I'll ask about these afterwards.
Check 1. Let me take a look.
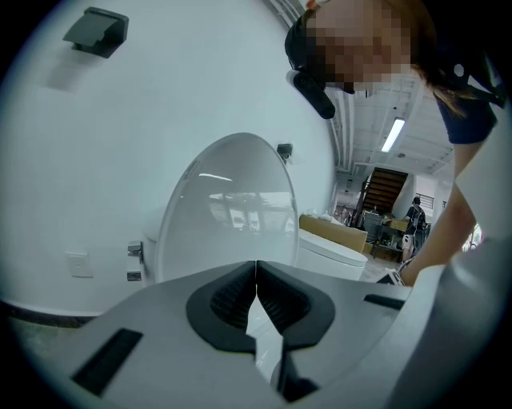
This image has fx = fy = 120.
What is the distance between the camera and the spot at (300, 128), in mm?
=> roughly 1090 millimeters
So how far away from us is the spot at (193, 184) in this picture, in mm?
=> roughly 152 millimeters
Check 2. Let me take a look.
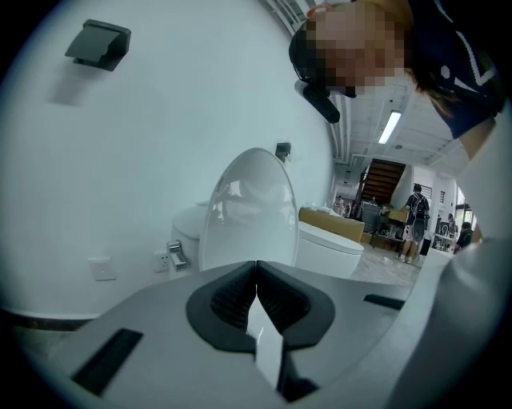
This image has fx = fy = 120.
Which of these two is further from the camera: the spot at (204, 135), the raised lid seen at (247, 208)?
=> the spot at (204, 135)
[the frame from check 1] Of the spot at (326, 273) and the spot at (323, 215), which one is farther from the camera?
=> the spot at (323, 215)
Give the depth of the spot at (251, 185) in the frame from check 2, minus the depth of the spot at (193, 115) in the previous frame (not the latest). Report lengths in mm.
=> -93 millimeters
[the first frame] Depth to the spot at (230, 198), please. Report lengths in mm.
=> roughly 215 millimeters
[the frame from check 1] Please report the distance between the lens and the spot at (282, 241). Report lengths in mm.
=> roughly 335 millimeters
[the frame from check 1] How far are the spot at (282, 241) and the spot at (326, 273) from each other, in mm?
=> roughly 721 millimeters
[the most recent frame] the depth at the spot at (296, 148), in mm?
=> roughly 1195 millimeters
